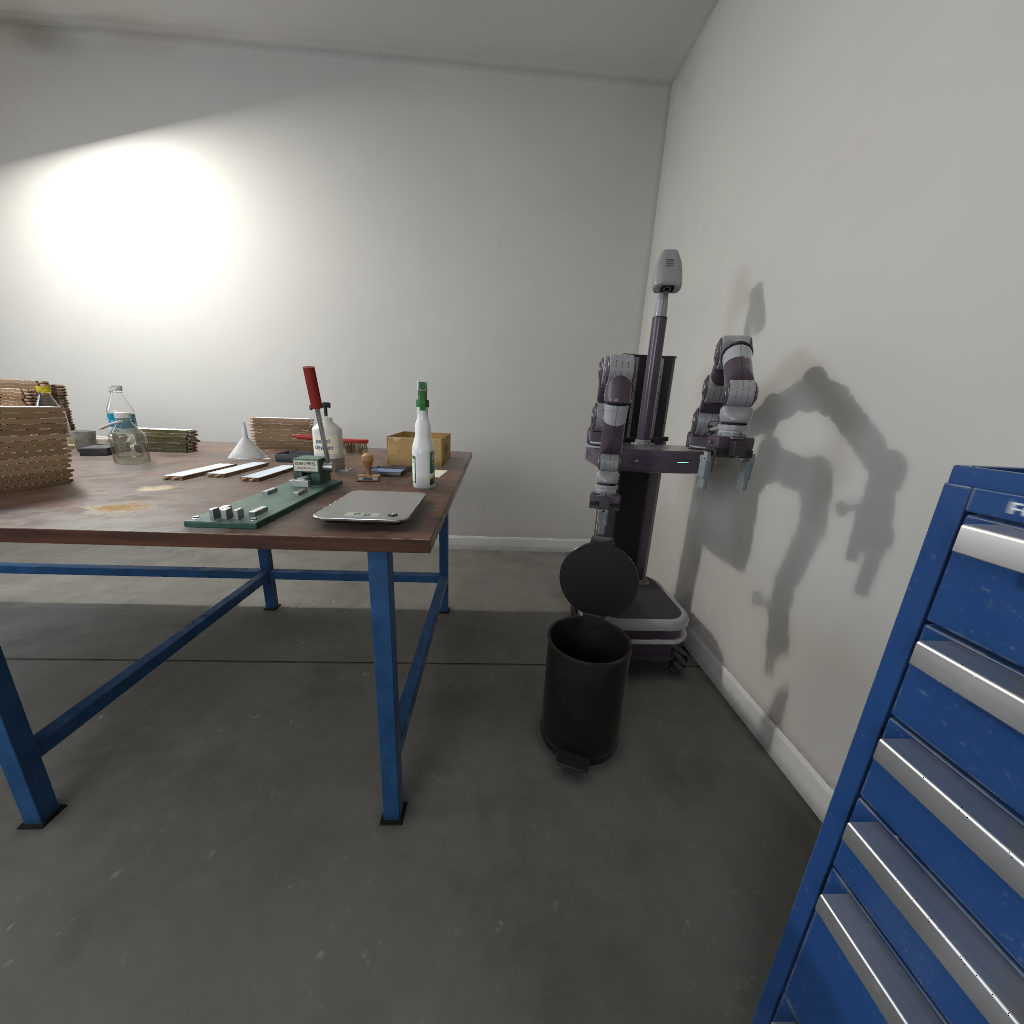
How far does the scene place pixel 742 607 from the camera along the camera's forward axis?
1.344 m

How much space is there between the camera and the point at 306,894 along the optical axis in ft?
2.613

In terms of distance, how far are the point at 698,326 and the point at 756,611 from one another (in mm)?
1235

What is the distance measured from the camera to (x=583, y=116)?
206.9 centimetres

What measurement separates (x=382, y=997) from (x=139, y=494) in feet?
3.517

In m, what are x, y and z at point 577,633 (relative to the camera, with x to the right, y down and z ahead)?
(0.218, 0.404, 1.266)

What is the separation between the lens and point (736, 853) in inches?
35.74

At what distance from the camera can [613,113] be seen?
81.53 inches

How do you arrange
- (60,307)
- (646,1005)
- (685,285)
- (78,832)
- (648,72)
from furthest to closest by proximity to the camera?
(60,307) > (648,72) > (685,285) > (78,832) > (646,1005)

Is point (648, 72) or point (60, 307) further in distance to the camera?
point (60, 307)

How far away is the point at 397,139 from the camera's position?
2.062 m

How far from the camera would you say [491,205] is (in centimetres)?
216.2

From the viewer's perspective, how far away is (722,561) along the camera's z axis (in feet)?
4.816

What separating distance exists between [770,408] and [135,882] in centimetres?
202.6

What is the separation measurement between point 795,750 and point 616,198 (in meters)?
2.711

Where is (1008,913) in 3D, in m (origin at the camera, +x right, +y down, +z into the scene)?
(0.388, 0.314, 0.298)

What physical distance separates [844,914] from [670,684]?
43.57 inches

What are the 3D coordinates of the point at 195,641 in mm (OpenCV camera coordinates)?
(-1314, 537, 1581)

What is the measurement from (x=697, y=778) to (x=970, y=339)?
3.930 ft

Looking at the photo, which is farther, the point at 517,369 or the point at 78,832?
the point at 517,369

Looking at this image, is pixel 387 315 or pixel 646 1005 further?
pixel 387 315

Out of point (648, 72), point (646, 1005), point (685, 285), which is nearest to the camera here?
point (646, 1005)

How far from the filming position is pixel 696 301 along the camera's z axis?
5.652ft
